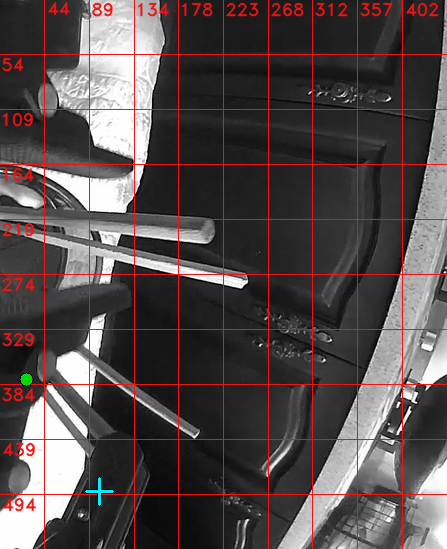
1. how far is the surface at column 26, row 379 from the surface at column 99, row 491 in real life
approximately 8.1 centimetres
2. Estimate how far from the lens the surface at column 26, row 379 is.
approximately 7.4 centimetres
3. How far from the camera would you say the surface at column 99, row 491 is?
approximately 12.8 centimetres
